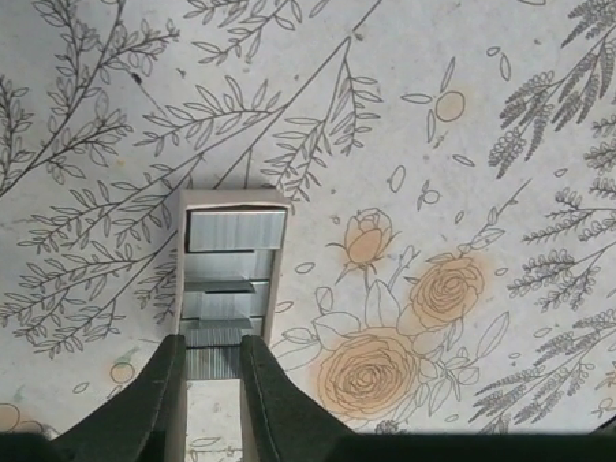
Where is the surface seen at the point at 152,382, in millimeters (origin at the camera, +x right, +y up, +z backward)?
(-28, -27, -101)

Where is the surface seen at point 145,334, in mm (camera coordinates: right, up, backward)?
(-53, -33, -184)

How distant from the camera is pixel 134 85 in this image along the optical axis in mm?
153

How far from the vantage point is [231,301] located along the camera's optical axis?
17.5 cm

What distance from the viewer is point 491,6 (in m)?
0.17

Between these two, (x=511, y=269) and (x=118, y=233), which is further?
(x=511, y=269)

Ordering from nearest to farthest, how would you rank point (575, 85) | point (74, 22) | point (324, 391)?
point (74, 22) → point (575, 85) → point (324, 391)

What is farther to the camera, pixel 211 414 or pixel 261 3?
pixel 211 414

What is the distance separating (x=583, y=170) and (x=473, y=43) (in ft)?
0.20

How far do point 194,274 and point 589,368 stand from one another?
17.2cm

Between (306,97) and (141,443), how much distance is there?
11.7 centimetres

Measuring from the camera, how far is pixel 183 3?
149mm

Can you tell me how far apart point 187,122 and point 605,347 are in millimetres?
190

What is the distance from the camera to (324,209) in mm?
185

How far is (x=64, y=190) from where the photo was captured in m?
0.16

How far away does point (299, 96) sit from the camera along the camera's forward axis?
0.17 m

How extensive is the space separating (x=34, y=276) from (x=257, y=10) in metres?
0.10

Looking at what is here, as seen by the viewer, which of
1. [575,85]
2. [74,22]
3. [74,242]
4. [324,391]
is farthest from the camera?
[324,391]

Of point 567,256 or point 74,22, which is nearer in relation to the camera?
point 74,22

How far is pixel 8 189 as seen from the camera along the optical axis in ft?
0.50

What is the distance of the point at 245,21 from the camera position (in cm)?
15.5

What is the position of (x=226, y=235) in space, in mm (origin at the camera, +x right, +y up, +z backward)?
(-23, -1, -164)

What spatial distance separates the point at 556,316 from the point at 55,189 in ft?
0.60
